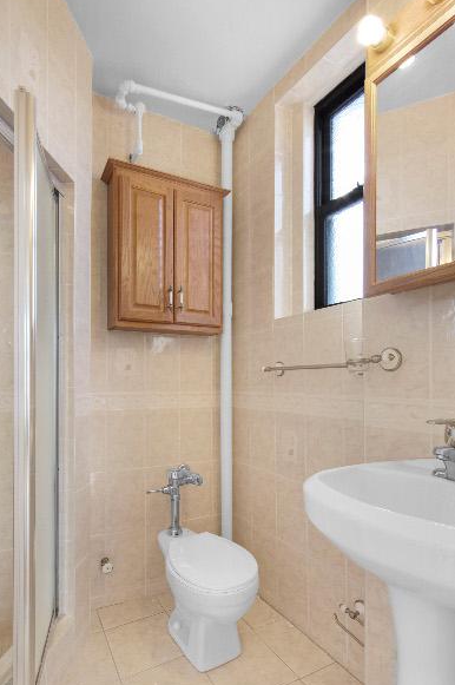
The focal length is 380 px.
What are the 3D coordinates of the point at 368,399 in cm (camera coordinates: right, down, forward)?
(44, 19, 120)

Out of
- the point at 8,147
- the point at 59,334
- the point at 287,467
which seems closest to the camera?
the point at 8,147

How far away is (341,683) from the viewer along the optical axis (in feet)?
4.08

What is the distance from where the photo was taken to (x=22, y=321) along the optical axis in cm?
69

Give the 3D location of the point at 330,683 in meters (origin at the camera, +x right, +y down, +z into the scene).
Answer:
(0.36, 1.21, 1.24)

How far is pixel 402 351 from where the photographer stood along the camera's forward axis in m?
1.12

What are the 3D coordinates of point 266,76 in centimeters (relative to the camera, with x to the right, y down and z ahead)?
(17, -120, 187)

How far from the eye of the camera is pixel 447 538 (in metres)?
0.53

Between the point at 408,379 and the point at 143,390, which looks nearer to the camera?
the point at 408,379

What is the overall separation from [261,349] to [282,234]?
1.84 feet

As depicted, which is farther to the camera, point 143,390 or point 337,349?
point 143,390

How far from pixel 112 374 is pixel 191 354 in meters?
0.44

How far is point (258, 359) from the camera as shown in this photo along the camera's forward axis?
6.26ft

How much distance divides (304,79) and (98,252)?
1177 mm

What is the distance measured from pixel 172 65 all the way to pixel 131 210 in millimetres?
647

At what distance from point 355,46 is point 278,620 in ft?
7.93

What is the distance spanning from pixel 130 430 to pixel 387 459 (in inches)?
46.5

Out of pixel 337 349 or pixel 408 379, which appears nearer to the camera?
pixel 408 379

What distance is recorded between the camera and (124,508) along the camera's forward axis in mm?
1746

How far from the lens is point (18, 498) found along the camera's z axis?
662mm

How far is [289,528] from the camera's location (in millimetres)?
1619

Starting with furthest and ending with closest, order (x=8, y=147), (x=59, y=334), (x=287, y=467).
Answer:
1. (x=287, y=467)
2. (x=59, y=334)
3. (x=8, y=147)

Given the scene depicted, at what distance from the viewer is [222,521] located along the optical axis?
196 centimetres
